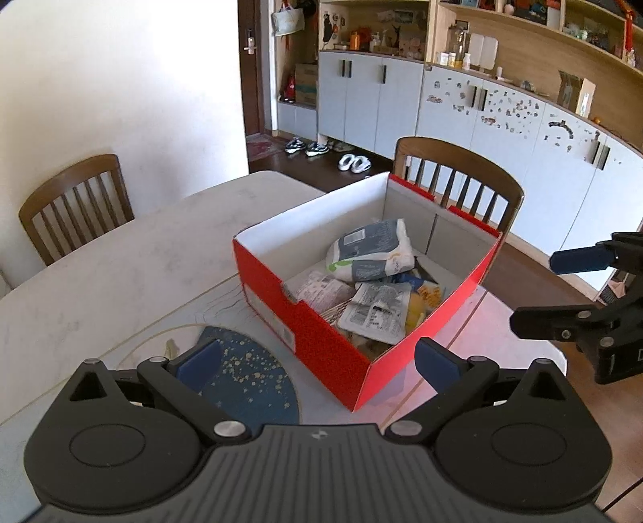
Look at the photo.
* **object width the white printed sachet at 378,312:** 6.7 centimeters.
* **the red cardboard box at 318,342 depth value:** 27.1 centimeters.
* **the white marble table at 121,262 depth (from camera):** 45.0 centimeters.
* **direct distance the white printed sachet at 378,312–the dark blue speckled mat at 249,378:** 16.0 centimeters.
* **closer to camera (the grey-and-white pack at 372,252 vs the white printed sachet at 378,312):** The white printed sachet.
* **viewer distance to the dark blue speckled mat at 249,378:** 31.7 centimeters.
